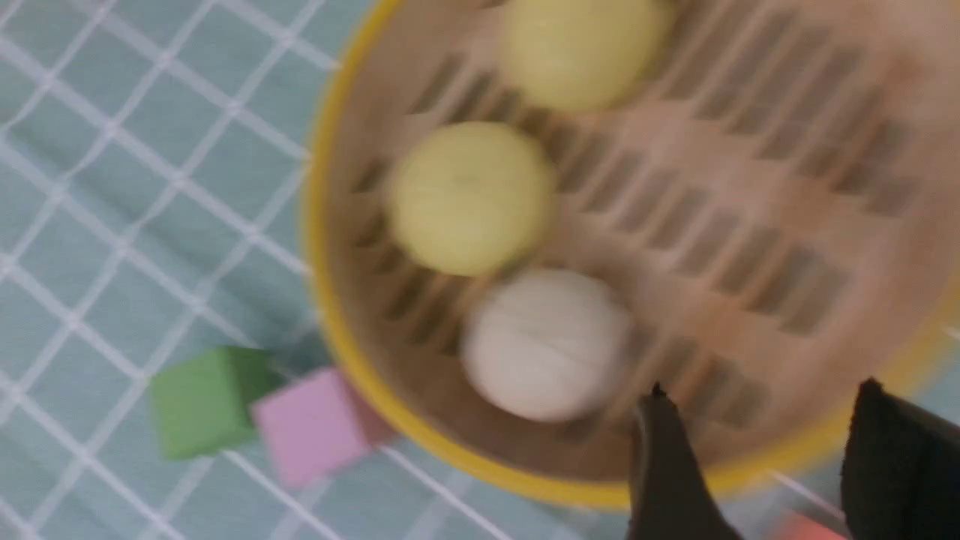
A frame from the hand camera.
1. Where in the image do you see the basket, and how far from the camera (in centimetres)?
x=352, y=361, 22.7 cm
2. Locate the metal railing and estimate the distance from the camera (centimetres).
I can't find the metal railing in this picture.
